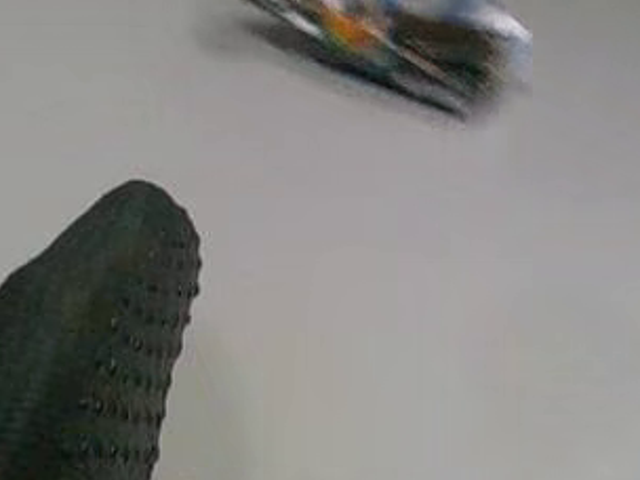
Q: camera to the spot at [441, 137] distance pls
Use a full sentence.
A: Along the camera's viewing axis, the spot at [441, 137] is 38.5 centimeters out.
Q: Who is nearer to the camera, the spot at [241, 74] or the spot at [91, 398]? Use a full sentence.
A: Between the spot at [241, 74] and the spot at [91, 398], the one closer to the camera is the spot at [91, 398].
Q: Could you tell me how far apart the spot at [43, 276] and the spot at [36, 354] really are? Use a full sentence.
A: The distance of the spot at [43, 276] from the spot at [36, 354] is about 1.2 centimeters.
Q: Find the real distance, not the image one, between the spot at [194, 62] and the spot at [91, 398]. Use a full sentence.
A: The estimated distance from the spot at [91, 398] to the spot at [194, 62] is 35.4 centimeters.
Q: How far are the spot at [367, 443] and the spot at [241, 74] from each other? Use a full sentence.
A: The direct distance between the spot at [367, 443] and the spot at [241, 74] works out to 23.0 centimeters.
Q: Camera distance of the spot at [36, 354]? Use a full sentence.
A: The image puts the spot at [36, 354] at a depth of 7.0 centimeters.
